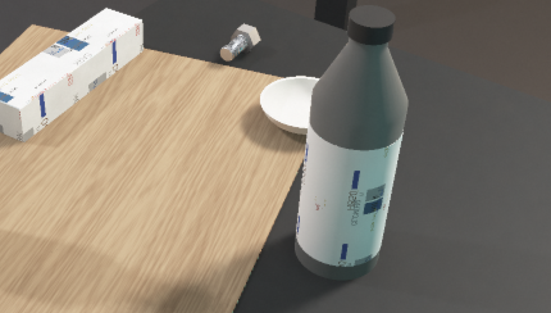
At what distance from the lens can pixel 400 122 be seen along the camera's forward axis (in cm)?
61.4

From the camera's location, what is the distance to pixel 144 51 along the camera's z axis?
92.9 cm

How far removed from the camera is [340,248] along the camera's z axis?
0.668 metres

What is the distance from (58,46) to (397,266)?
0.393 metres

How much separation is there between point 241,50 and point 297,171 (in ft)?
0.620

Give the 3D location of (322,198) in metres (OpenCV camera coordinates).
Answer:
(0.034, 0.030, 0.646)

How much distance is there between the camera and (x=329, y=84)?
60.6 centimetres

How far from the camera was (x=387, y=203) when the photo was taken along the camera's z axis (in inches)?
26.16

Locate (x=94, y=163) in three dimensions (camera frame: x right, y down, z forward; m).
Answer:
(-0.161, 0.006, 0.776)

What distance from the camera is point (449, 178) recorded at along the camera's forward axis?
797 mm

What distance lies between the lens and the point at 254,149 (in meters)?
0.808

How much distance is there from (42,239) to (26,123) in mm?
136

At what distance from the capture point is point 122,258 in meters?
0.686

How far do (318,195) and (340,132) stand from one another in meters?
0.062

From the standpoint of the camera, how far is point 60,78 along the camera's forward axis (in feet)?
2.660

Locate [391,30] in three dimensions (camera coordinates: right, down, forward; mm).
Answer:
(75, -82, 582)
